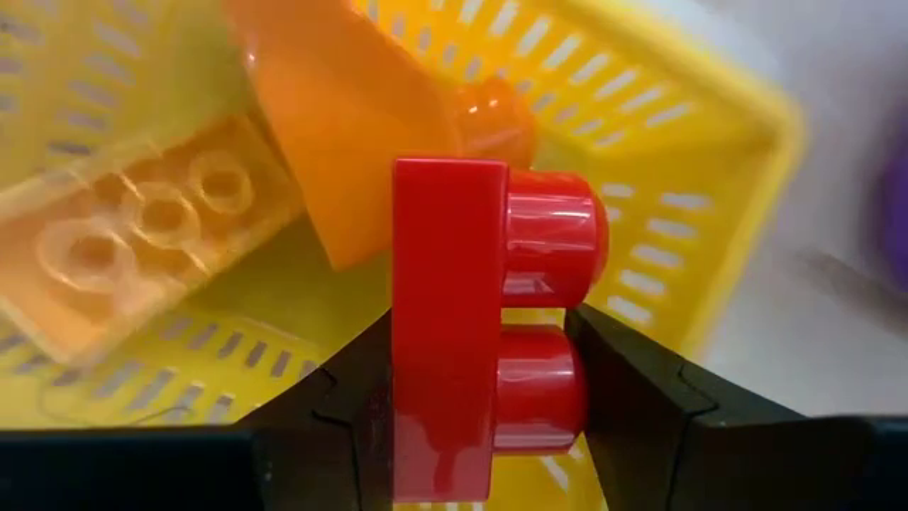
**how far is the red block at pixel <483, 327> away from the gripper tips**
Approximately 3.2 cm

